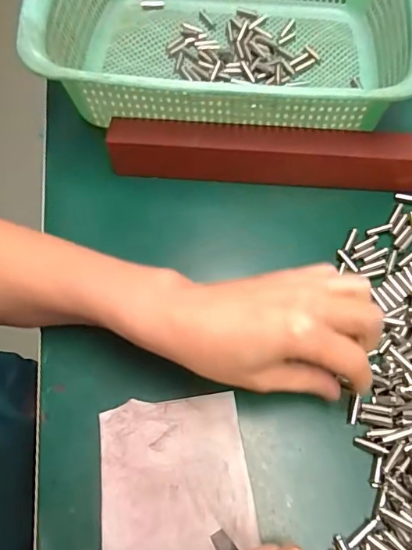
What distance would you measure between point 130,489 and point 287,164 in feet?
0.823

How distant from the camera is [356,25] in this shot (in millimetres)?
441

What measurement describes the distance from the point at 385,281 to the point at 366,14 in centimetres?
27.1

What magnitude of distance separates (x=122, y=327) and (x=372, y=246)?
19.6 centimetres

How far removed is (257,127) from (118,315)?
189 millimetres

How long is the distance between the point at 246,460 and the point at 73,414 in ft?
0.368

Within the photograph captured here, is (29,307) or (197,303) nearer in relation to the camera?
(197,303)

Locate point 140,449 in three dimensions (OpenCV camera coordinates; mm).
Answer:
(-39, 108, 279)

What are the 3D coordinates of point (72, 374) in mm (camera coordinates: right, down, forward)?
(-88, 67, 309)

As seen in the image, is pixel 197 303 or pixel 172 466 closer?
pixel 197 303

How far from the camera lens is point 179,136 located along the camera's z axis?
351 millimetres

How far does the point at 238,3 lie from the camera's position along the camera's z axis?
1.520 feet

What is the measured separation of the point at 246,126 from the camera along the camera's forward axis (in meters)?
0.356

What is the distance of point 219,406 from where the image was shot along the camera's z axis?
0.287 metres

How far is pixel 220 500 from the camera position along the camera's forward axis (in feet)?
0.864

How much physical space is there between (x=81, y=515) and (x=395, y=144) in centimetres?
32.6

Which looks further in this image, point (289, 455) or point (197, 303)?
point (289, 455)

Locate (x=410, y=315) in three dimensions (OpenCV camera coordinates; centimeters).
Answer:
(14.0, 2.9, 30.4)

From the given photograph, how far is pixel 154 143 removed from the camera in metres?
0.348

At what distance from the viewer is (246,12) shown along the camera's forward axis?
45.6 cm

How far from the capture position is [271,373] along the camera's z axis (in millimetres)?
248
